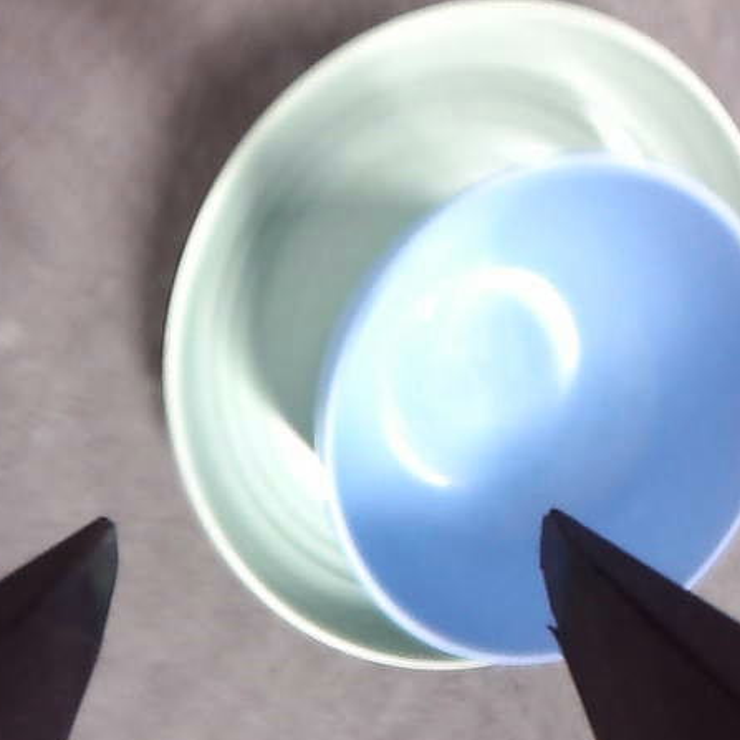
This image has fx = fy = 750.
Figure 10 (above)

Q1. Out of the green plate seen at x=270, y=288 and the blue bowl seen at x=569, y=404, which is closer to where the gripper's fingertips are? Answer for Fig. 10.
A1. the green plate

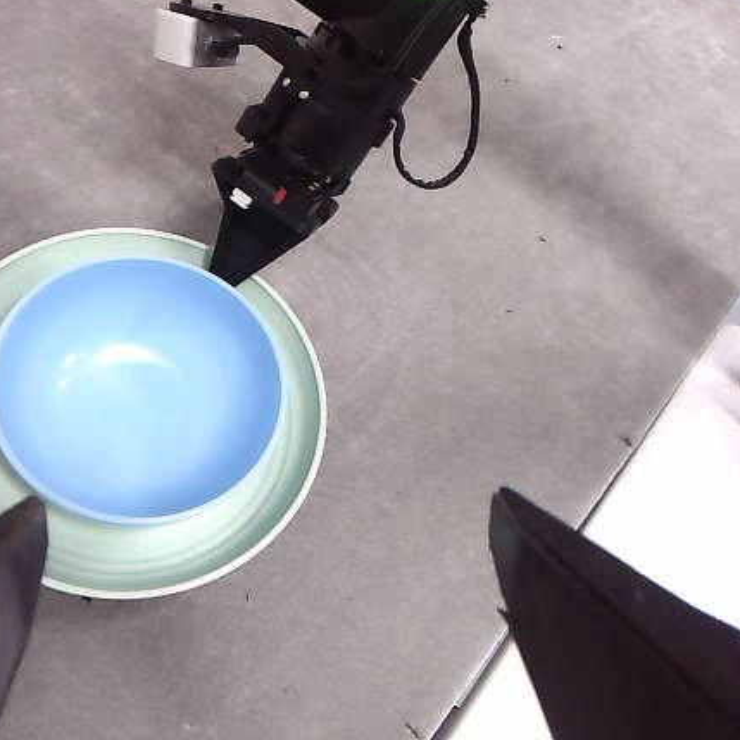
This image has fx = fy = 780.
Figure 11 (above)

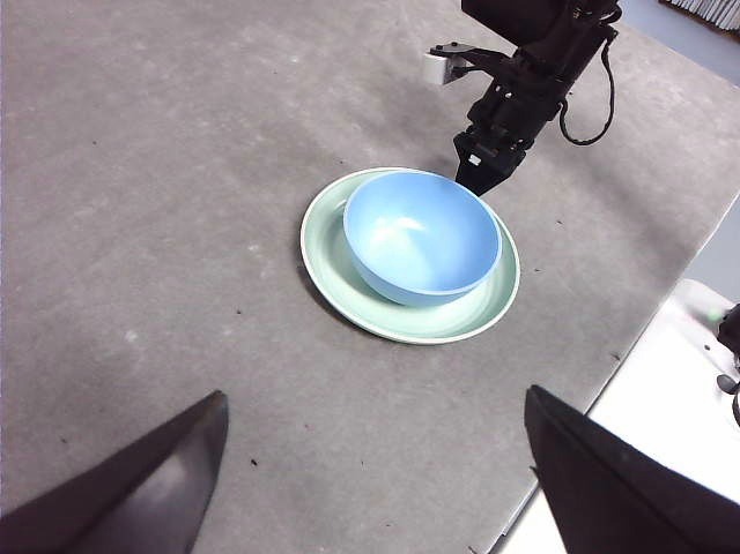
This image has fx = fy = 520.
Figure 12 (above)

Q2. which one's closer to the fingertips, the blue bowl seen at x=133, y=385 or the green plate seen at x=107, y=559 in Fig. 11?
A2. the green plate

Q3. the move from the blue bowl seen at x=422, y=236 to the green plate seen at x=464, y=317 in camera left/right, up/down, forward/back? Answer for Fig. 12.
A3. right by 0.034 meters, down by 0.077 meters, back by 0.040 meters

